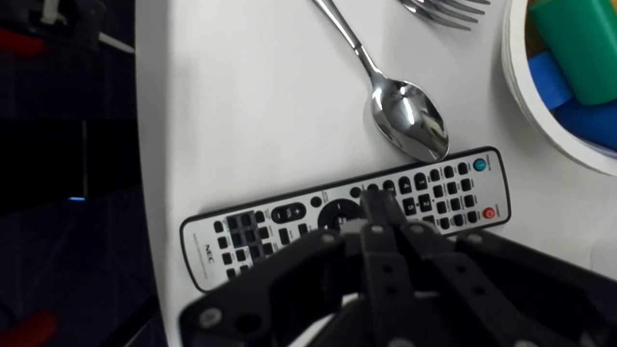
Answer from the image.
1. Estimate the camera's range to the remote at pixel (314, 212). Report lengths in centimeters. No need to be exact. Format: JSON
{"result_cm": 22}
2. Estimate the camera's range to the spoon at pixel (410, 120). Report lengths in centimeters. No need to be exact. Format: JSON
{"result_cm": 21}
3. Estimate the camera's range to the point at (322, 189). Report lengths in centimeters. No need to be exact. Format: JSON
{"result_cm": 22}
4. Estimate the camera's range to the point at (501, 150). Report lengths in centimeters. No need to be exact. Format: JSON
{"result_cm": 24}
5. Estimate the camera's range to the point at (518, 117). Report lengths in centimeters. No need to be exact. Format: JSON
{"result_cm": 24}
